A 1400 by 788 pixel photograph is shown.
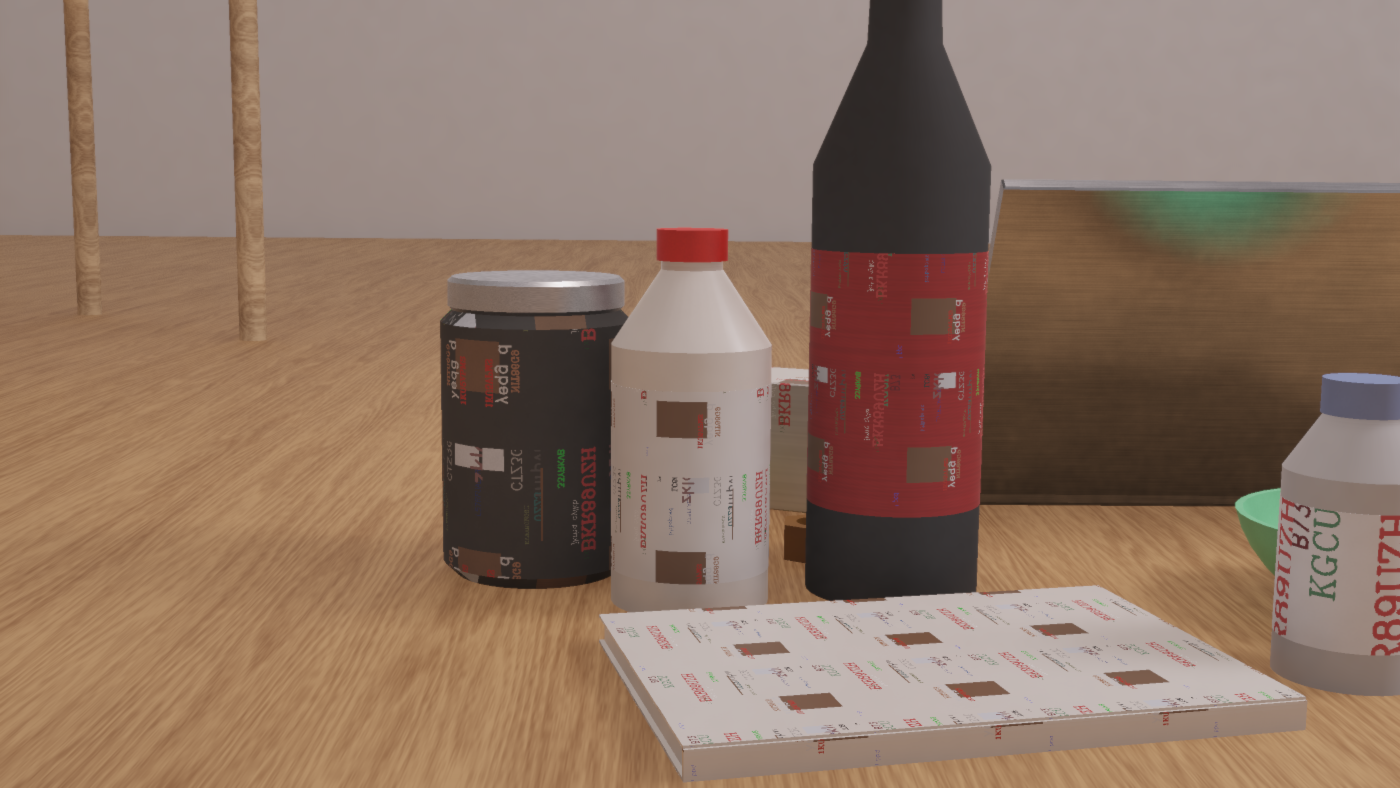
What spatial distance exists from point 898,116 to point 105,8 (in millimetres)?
3687

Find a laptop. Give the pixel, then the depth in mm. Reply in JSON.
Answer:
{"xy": [1175, 332], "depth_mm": 800}

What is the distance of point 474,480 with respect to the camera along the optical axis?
692 mm

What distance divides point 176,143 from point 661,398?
3.597 meters

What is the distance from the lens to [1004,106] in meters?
3.960

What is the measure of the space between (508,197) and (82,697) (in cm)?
348.4

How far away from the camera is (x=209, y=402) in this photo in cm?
123.1

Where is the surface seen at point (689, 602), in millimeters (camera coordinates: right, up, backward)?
(-4, -86, -651)

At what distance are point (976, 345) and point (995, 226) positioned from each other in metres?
0.111

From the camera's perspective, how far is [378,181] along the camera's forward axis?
3.963 metres

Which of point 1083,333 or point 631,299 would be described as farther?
point 631,299

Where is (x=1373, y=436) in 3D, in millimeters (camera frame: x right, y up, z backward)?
(239, -15, -562)

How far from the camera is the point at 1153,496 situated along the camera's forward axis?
34.63 inches

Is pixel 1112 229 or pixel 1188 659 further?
pixel 1112 229

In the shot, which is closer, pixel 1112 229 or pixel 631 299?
pixel 1112 229

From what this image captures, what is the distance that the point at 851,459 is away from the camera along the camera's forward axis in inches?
26.26

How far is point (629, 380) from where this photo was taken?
649 millimetres

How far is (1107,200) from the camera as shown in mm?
745
